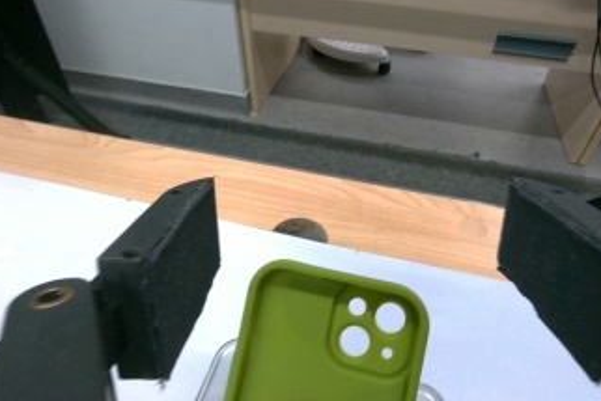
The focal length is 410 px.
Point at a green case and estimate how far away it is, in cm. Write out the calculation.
Location: (335, 331)
Edges: (242, 327), (422, 361)
Apparent size = √((422 - 242)² + (361 - 327)²) = 183 px
Real size ≈ 7.5 cm
Depth = focal length · real size / apparent size = 410 · 7.5 / 183 = 16.8 cm
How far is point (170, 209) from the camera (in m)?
0.08
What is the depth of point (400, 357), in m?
0.17
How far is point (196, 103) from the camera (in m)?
1.59
